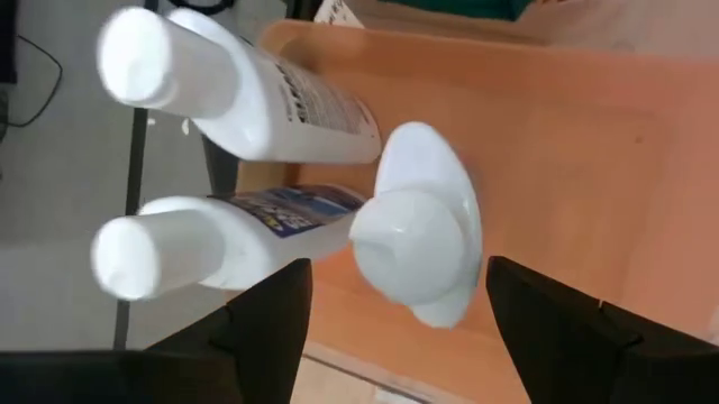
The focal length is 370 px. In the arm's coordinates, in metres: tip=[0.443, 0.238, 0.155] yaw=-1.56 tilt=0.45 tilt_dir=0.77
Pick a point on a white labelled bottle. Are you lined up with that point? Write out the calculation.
White labelled bottle: pixel (410, 244)
Spot straight below the gripper: (396, 269)
Gap right in the image ≈ 0.005 m
Gap up in the image ≈ 0.009 m
Image right, in the arm's axes = (cos(yaw), sin(yaw)) = (cos(-1.56), sin(-1.56)) = (0.011, -1.000)
Image up, in the arm's axes = (-sin(yaw), cos(yaw)) = (1.000, 0.011)
Move = gap right * image right + gap up * image up = 0.005 * (0.011, -1.000) + 0.009 * (1.000, 0.011) = (0.009, -0.005) m
Target = tip + move = (0.443, 0.238) + (0.009, -0.005) = (0.452, 0.233) m
Length of the move = sqrt(0.009^2 + (-0.005)^2) = 0.010 m
Lined up (within 0.02 m)? 0.010 < 0.02, so yes
